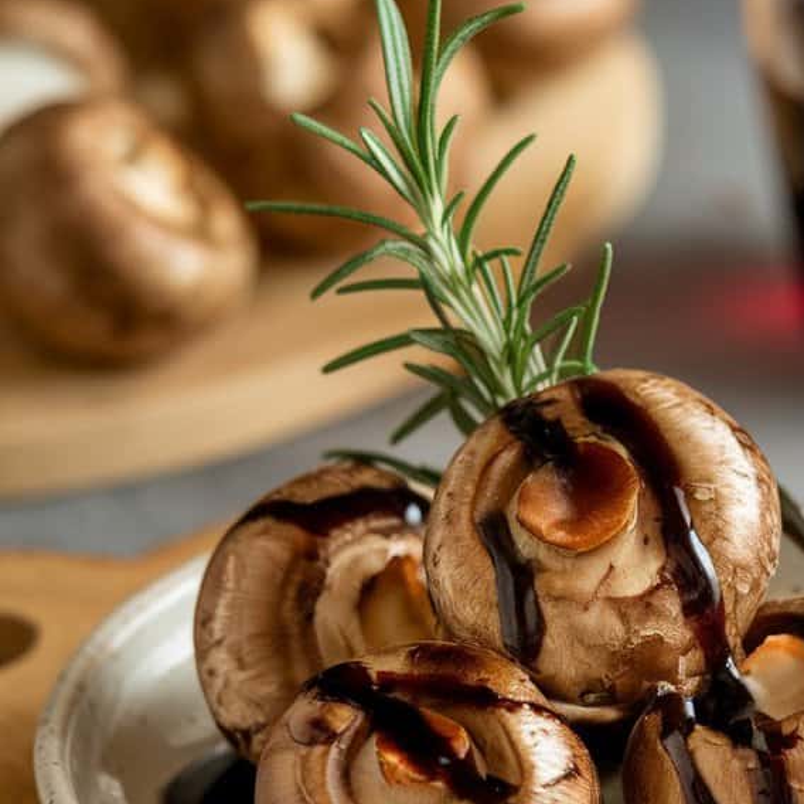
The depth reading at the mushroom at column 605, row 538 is 46.5 cm.
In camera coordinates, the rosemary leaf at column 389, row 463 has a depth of 53.1 cm.
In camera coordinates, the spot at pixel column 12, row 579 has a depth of 60.4 cm.
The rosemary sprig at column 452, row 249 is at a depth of 50.9 cm.
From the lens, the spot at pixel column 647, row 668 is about 47.4 cm away.
